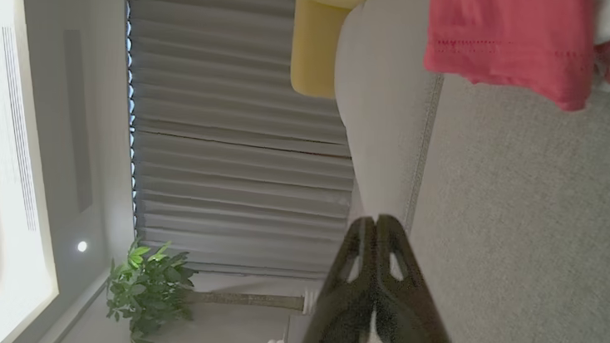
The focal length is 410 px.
Q1. Nearer to camera: the spot at x=20, y=315, or the spot at x=331, y=115?
1) the spot at x=331, y=115 2) the spot at x=20, y=315
A1. 2

Q2. I want to know how far the leafy potted plant at pixel x=150, y=288 is from the spot at x=538, y=152.
1) 5.1 m 2) 10.2 m 3) 3.6 m 4) 7.2 m
A2. 3

Q3. How far away does the spot at x=290, y=262 sit from the point where this was shot?
1) 2.3 m 2) 4.2 m 3) 0.7 m 4) 1.3 m
A3. 2

Q4. In this picture, how far from the camera is the leafy potted plant at pixel x=150, y=288?
1) 3.4 m 2) 4.8 m
A4. 1

